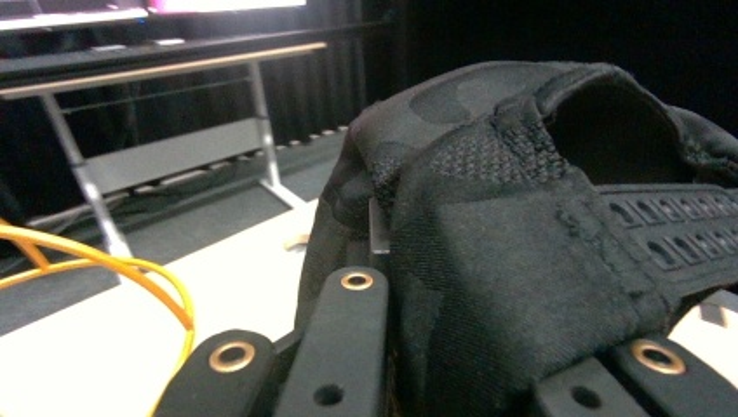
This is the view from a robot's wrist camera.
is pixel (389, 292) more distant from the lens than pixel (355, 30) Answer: no
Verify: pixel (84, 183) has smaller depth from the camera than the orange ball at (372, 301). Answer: no orange ball in this image
